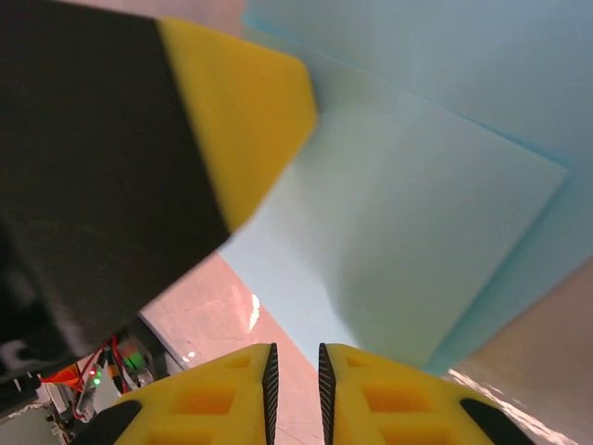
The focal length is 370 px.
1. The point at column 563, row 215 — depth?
about 6.1 cm
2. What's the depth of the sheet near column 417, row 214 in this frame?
about 8.1 cm
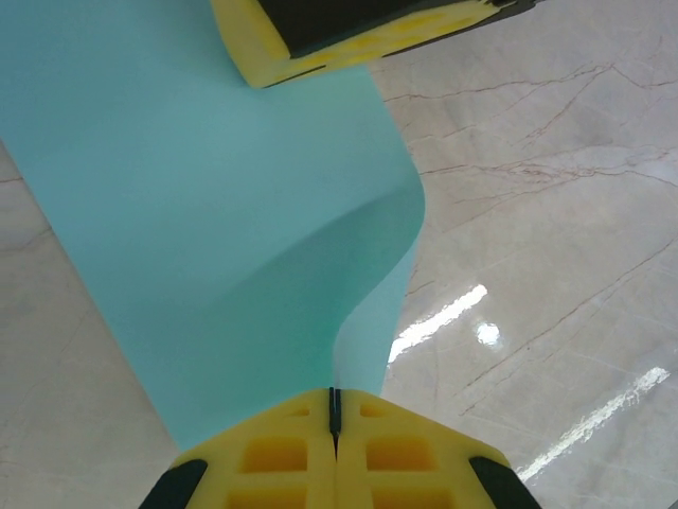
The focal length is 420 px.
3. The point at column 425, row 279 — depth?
about 13.2 cm
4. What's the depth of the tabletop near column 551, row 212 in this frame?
about 14.1 cm
